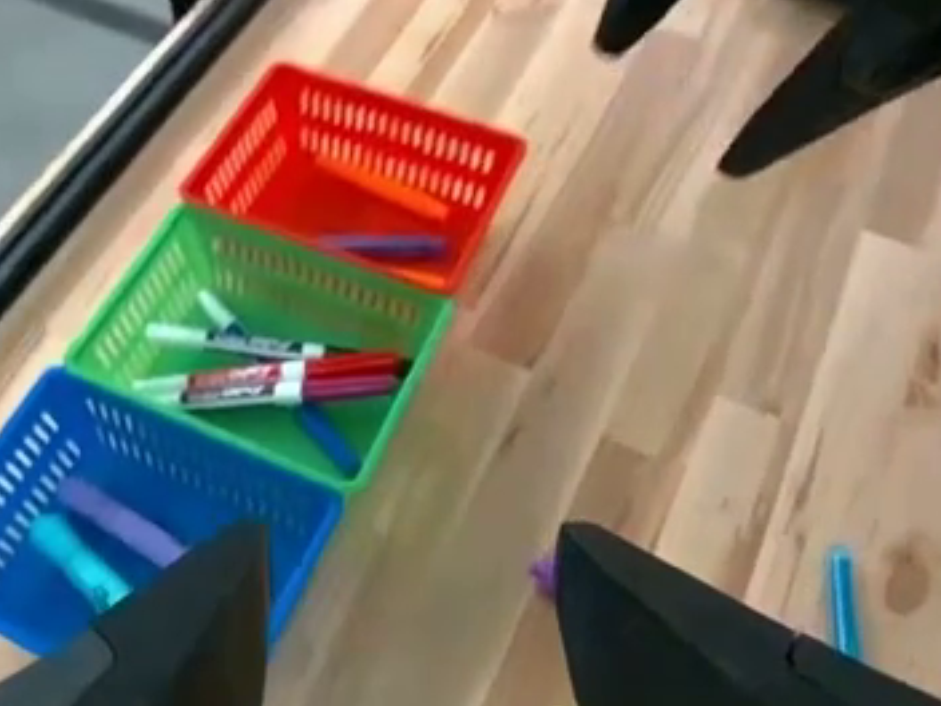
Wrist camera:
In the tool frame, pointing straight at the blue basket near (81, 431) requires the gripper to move down.
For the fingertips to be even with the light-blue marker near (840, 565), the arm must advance 10.1 inches.
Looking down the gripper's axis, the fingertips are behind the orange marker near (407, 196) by 16.4 inches.
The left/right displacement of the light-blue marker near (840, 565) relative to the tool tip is 8.5 inches to the right.
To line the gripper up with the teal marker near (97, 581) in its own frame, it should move 4.9 inches to the left and 5.8 inches down.
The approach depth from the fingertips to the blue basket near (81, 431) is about 11.7 inches.
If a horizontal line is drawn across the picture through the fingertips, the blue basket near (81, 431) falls above it.
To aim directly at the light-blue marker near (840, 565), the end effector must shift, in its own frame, down.
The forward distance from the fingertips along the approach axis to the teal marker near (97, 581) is 9.5 inches.
